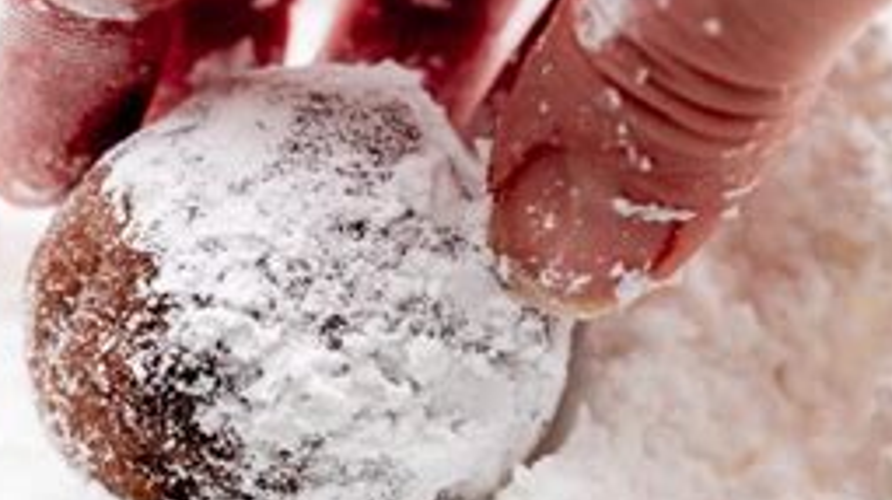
Give me the range from the camera to the chocolate cookie dough ball seen at <288, 319>.
30.2 centimetres
